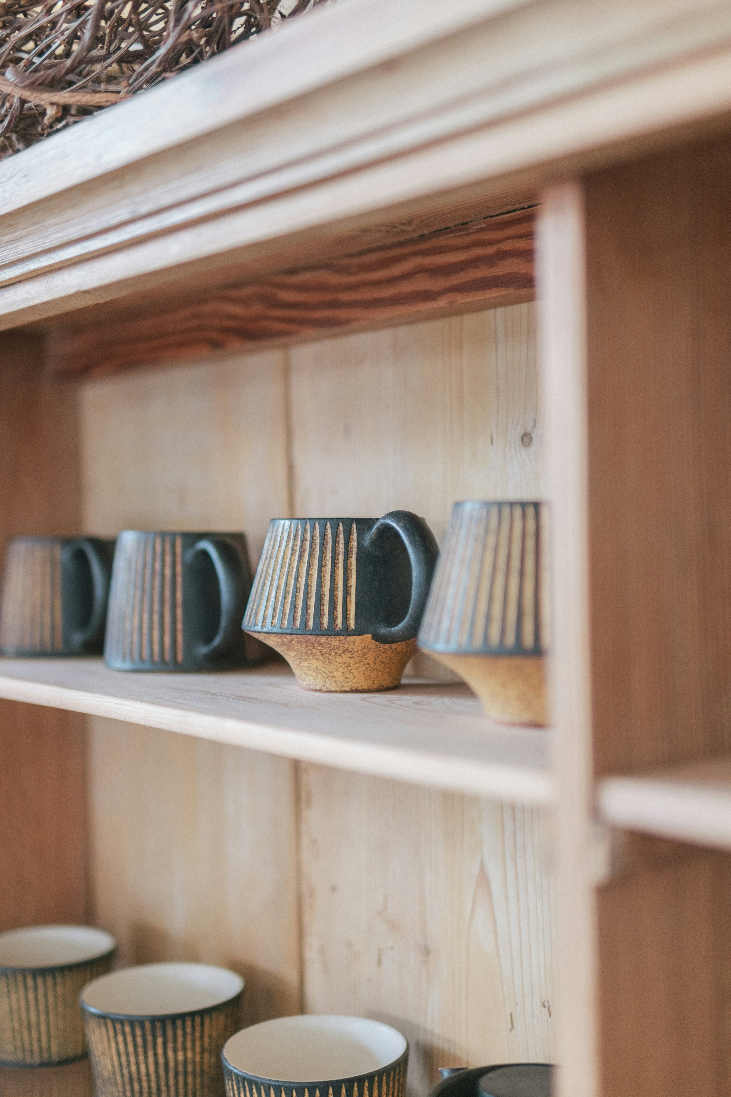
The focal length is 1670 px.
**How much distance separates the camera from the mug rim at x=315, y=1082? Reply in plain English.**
Roughly 90.0 centimetres.

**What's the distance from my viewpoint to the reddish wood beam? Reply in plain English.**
I'd say 102.4 centimetres.

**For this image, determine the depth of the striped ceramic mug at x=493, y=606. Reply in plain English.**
I'd say 76.6 centimetres.

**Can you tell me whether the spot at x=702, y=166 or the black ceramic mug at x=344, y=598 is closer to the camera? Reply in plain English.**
That's the spot at x=702, y=166.

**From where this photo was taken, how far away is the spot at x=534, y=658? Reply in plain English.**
The spot at x=534, y=658 sits about 76.2 centimetres away.

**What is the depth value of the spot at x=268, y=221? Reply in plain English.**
75.3 centimetres or so.

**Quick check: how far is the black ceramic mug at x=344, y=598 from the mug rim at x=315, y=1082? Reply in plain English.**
approx 26.3 centimetres

